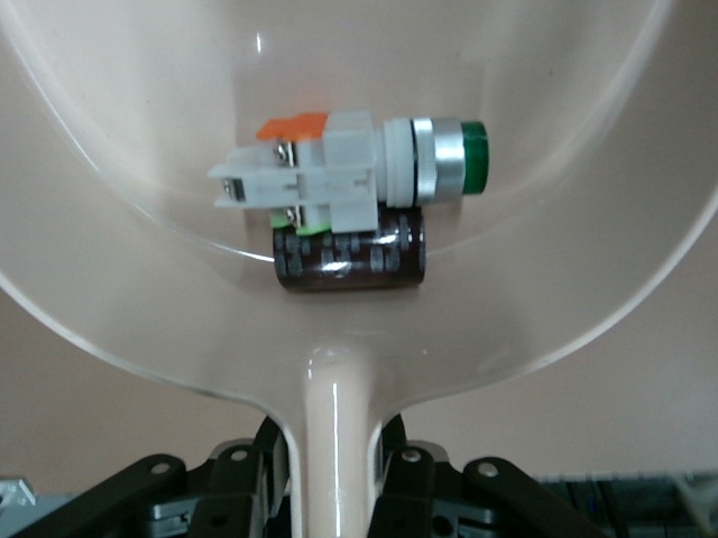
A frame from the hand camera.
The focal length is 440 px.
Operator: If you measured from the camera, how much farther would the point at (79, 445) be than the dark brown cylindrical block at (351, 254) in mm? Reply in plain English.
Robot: About 299 millimeters.
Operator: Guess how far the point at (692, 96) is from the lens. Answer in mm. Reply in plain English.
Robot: That's 124 millimeters.
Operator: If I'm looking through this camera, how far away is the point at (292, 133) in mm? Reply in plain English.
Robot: About 148 millimeters.
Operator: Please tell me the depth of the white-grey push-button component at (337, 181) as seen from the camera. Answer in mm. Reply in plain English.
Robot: It's roughly 153 millimeters from the lens.
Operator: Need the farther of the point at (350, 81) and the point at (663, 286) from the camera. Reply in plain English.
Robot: It's the point at (663, 286).
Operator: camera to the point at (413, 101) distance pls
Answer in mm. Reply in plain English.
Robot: Looks like 150 millimeters.
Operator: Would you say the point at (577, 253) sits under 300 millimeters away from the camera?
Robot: Yes.
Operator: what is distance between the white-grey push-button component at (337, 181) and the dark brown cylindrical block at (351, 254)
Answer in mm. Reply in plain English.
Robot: 27 millimeters or so.
